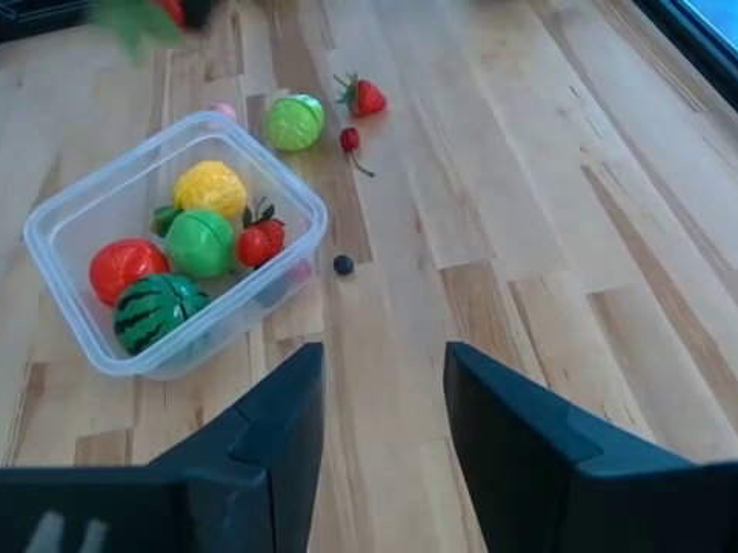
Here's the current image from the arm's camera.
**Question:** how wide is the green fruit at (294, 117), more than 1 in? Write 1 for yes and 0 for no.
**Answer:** 1

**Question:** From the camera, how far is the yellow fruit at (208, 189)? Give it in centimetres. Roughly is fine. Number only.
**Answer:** 39

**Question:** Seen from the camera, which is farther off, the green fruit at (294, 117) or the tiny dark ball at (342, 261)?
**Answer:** green fruit

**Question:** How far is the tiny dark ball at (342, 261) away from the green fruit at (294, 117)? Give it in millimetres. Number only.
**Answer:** 154

